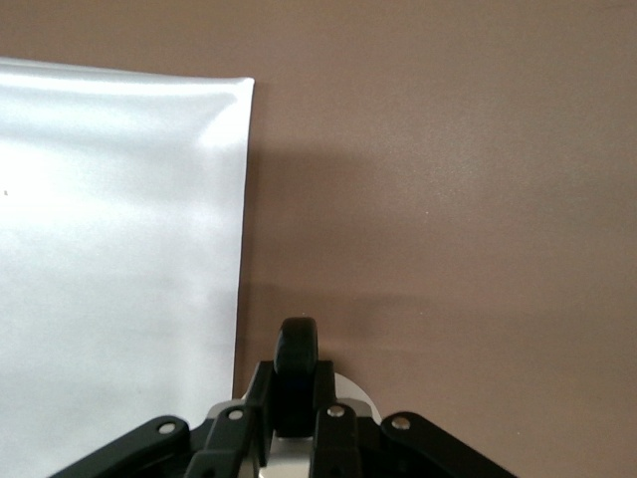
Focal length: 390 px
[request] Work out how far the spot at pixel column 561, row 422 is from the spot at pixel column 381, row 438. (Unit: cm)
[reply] 19.7
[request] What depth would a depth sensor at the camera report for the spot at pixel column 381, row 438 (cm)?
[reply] 10.9
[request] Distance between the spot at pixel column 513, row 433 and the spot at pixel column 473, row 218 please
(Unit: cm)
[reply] 14.2
